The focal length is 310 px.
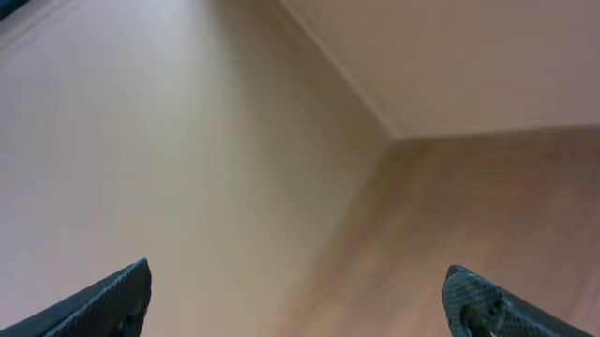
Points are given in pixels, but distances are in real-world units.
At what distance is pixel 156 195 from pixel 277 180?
266mm

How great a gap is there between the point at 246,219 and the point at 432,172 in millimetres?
436

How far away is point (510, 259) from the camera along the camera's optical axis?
0.435 meters

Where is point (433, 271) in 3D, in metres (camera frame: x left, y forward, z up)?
(-0.233, 0.516, -0.177)

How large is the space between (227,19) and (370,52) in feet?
1.084

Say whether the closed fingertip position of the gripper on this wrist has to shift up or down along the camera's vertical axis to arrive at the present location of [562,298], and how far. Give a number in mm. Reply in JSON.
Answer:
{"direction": "down", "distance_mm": 123}

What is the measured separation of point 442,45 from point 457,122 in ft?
0.656

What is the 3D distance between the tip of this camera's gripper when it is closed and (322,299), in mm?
624

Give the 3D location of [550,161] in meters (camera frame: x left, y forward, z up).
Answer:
(-0.414, 0.491, 0.010)

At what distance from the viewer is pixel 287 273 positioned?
0.742 meters

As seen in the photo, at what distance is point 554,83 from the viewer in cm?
47.3

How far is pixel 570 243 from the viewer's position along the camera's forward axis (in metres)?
0.394

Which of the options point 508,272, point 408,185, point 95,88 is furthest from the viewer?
point 408,185

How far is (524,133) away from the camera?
1.858ft

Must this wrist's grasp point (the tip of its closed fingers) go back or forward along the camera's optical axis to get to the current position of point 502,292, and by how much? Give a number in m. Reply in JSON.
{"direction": "back", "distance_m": 0.022}

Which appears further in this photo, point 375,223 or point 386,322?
point 375,223

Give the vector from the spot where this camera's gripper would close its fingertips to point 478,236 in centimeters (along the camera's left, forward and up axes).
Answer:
(-29.9, 40.2, -7.9)

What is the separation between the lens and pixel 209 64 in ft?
2.171

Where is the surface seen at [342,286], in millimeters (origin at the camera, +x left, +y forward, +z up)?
(-97, 643, -253)

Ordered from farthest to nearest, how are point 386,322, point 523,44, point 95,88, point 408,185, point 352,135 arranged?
1. point 352,135
2. point 408,185
3. point 95,88
4. point 386,322
5. point 523,44

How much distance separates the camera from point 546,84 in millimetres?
482

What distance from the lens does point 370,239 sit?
685 millimetres

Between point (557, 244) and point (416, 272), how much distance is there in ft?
0.686

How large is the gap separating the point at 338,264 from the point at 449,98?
1.435 ft

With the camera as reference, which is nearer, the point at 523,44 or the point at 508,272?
the point at 508,272

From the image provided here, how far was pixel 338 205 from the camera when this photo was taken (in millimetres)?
807

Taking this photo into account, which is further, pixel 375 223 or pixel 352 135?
pixel 352 135
